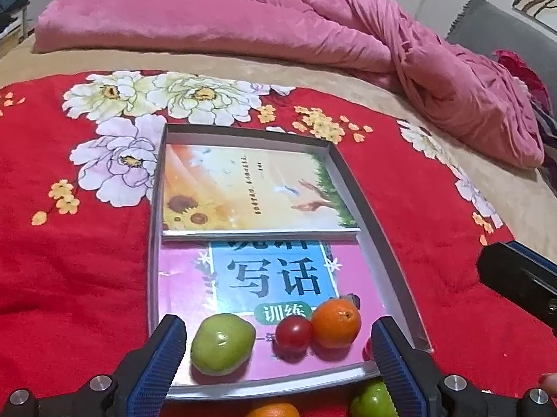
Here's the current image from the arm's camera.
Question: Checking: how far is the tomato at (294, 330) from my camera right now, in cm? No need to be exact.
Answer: approximately 23 centimetres

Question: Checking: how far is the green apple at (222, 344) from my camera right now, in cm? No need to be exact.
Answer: approximately 19 centimetres

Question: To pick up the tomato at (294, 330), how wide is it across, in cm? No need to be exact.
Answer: approximately 3 centimetres

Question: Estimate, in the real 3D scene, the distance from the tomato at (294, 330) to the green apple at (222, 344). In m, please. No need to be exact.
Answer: approximately 0.06 metres

